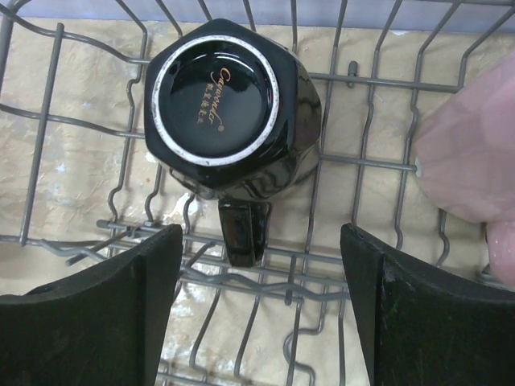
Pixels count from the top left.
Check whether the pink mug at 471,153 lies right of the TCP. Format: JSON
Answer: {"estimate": true}
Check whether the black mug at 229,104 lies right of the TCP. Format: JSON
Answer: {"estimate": false}
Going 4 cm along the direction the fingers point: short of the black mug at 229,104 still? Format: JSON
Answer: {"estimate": false}
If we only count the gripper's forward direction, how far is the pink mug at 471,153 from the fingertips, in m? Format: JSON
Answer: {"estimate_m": 0.028}
